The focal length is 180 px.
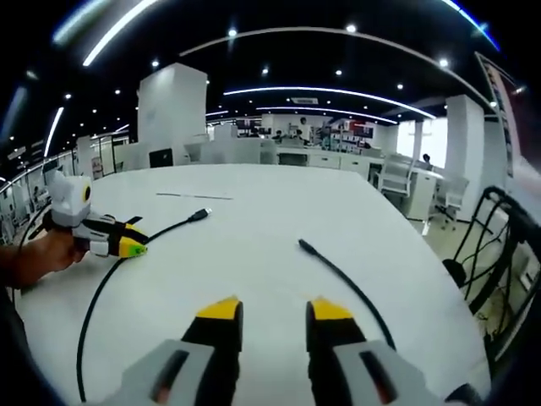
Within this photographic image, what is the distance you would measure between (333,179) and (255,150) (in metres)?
0.622

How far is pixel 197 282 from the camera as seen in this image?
18.7cm

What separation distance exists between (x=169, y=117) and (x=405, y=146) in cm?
663.4

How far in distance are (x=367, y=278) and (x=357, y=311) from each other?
57 millimetres

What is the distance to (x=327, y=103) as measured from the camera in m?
5.032

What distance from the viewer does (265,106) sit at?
518.5cm

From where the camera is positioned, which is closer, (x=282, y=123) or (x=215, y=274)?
(x=215, y=274)

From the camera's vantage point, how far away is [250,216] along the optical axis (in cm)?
36.1

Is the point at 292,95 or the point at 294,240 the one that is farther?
the point at 292,95

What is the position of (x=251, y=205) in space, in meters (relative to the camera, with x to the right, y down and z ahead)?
(-0.048, -0.020, 0.416)

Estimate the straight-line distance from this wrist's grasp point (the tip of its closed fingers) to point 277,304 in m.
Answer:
0.053

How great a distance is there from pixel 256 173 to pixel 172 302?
676mm

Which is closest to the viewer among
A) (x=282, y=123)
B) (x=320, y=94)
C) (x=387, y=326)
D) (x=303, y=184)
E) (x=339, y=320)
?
(x=339, y=320)

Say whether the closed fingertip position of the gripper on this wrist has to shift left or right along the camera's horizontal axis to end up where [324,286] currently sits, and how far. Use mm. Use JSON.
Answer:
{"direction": "right", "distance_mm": 48}

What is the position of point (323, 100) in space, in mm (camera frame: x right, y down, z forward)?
(1738, -3890, 4996)

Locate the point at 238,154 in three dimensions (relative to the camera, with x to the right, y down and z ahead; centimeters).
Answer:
(-22.6, -40.7, 114.8)

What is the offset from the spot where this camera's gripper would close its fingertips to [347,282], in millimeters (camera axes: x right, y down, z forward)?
(79, 26, 63)

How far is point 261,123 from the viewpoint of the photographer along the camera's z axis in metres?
5.375

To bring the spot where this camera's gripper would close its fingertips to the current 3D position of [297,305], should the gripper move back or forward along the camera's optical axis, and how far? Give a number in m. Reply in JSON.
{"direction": "forward", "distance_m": 0.036}

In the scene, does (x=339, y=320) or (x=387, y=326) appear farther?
(x=387, y=326)

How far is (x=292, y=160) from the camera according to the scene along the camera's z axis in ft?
8.856

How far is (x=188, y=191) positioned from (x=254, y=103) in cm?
592.4

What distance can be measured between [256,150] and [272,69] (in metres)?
3.573

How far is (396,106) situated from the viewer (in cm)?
401.7

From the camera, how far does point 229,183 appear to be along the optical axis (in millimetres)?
616

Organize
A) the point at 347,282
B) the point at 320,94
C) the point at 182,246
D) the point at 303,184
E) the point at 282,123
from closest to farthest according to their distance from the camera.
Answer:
the point at 347,282 → the point at 182,246 → the point at 303,184 → the point at 320,94 → the point at 282,123

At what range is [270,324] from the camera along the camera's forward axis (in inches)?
5.61
